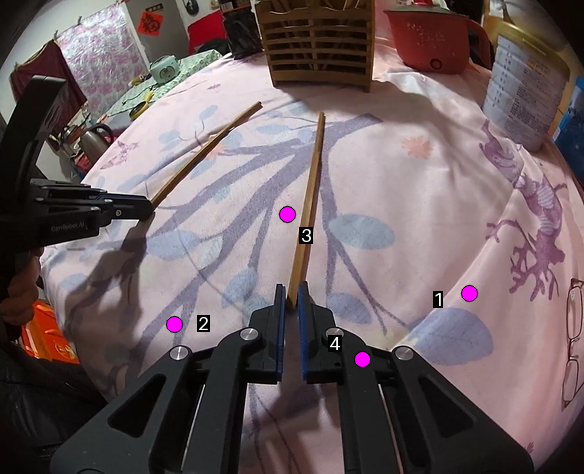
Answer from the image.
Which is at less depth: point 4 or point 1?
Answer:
Point 4 is closer.
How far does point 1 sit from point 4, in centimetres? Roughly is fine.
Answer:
Looks like 10 cm.
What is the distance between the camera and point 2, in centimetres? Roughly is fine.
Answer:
12 cm or so.
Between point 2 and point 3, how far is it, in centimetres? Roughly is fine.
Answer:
About 11 cm.
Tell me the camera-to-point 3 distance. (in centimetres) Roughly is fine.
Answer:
Roughly 16 cm.
